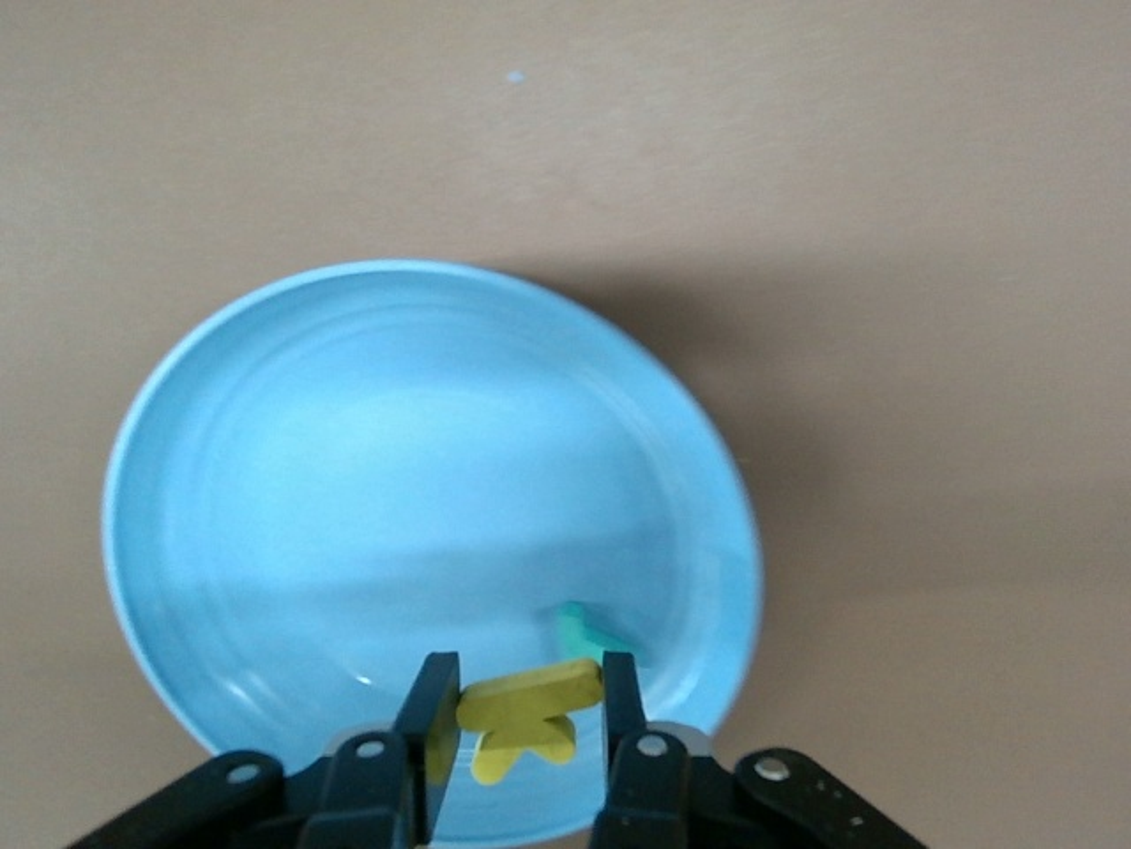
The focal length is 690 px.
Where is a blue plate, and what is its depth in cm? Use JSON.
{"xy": [265, 460], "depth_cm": 21.0}
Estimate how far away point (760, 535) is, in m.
0.219
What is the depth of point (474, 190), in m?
0.191
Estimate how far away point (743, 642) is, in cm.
20.4
